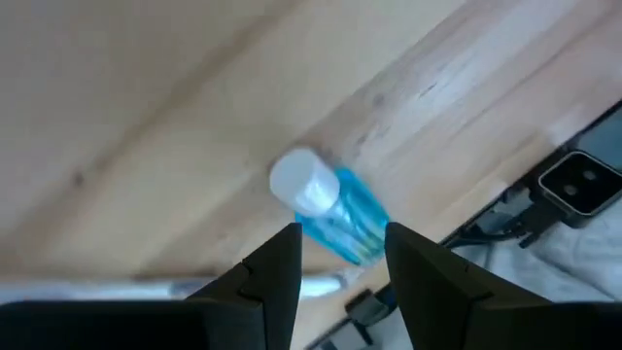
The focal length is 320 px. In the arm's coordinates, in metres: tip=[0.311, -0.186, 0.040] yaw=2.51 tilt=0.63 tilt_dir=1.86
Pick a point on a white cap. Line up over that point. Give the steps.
White cap: pixel (303, 179)
Where the gripper would land: (303, 186)
Error right in the picture ≈ 0.001 m
Error up in the picture ≈ 0.002 m
Picture right, in the arm's axes = (cos(yaw), sin(yaw)) = (cos(2.51), sin(2.51)) = (-0.807, 0.590)
Picture up, in the arm's axes = (-sin(yaw), cos(yaw)) = (-0.590, -0.807)
Move = error right · picture right + error up · picture up = 0.001 · (-0.807, 0.590) + 0.002 · (-0.590, -0.807) = (-0.002, -0.001) m
New position = tip + move = (0.311, -0.186) + (-0.002, -0.001) = (0.309, -0.187) m
Distance to move = √((-0.002)² + (-0.001)²) = 0.002 m
Already lined up (within 0.02 m)? 0.002 < 0.02, so yes
